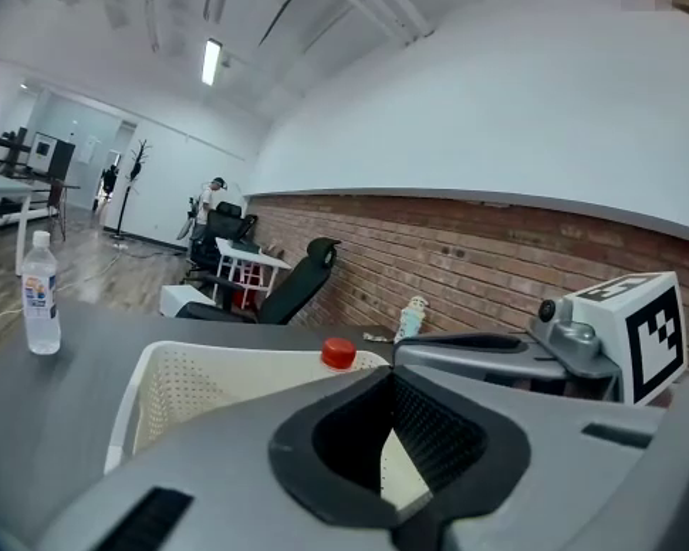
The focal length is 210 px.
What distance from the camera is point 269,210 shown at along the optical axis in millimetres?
2908

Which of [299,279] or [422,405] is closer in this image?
[422,405]

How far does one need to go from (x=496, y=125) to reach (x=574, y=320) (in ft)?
2.994

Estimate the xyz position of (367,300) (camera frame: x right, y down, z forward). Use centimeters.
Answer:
(12.3, 13.8, 118.2)

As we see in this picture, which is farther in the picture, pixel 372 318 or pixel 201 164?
pixel 201 164

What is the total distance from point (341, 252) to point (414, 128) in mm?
869

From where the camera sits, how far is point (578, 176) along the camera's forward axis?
1.225 feet

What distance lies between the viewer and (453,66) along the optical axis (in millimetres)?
777

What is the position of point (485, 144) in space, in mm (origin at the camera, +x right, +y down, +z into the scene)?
(530, -517, 634)

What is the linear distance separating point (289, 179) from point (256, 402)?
7.813 feet

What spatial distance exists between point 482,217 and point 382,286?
1.942 ft

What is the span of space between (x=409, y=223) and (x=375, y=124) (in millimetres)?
749

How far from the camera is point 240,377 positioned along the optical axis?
0.977 ft

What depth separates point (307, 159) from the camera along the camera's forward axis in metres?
1.886

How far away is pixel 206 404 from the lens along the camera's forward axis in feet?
0.912

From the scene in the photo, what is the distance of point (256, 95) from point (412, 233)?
4196 millimetres

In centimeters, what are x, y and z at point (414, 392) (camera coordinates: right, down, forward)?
(2.9, 5.2, 8.5)

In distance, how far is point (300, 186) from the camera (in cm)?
186.0

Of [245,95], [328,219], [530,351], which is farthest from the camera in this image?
[245,95]

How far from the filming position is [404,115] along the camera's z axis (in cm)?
100.8

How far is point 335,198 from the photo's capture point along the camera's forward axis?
1617mm

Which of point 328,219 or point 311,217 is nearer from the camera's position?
point 328,219

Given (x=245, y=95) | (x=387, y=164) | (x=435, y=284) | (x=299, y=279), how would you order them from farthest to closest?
1. (x=245, y=95)
2. (x=299, y=279)
3. (x=387, y=164)
4. (x=435, y=284)
